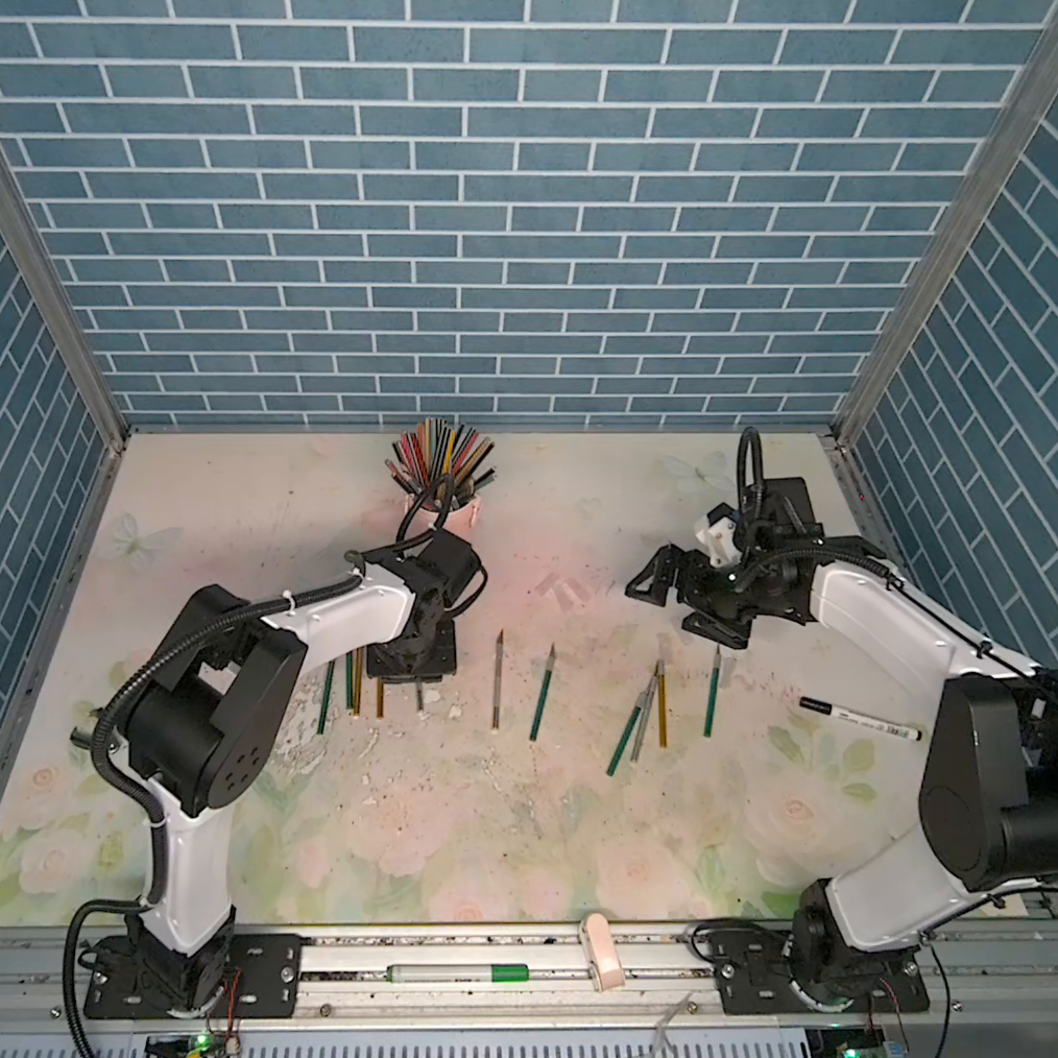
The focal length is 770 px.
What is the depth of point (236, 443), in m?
1.232
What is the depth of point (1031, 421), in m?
0.881
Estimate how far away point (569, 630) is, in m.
1.010
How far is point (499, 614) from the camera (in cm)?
101.9
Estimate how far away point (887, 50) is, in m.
0.843
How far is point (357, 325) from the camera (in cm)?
111.6
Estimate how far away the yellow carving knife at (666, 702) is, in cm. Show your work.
Opposite edges: (662, 660), (670, 745)
Physical size: about 10.4 cm
Size in pixels = sqrt((670 - 662)^2 + (745 - 660)^2) = 85 px
Distance = focal length * physical size / size in pixels = 770 * 10.4 / 85 = 94.2 cm
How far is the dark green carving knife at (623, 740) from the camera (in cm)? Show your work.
Opposite edges: (609, 775), (637, 704)
Physical size: about 9.1 cm
Size in pixels = sqrt((637 - 609)^2 + (775 - 704)^2) = 76 px
Distance = focal length * physical size / size in pixels = 770 * 9.1 / 76 = 92.2 cm
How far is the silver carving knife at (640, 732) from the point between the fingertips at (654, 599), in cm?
16.0
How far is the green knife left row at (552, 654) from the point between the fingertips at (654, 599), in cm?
15.2
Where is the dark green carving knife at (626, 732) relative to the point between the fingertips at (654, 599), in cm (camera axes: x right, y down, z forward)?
-3.5, 15.8, -0.6
